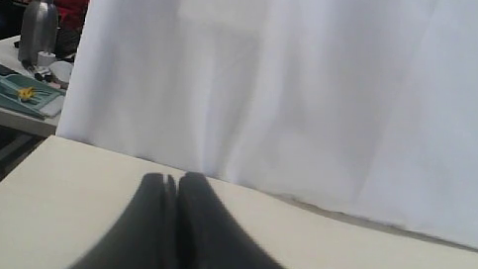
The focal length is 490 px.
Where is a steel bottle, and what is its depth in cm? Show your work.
Position in the image: (39, 25)
Edge pixels: (23, 23), (56, 27)
Size in pixels = √((56 - 23)² + (27 - 23)²) = 33 px
Real size ≈ 6.6 cm
Depth = focal length × real size / size in pixels = 490 × 6.6 / 33 = 98.0 cm
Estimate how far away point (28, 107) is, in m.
0.762
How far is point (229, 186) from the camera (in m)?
0.673
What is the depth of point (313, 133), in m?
0.634
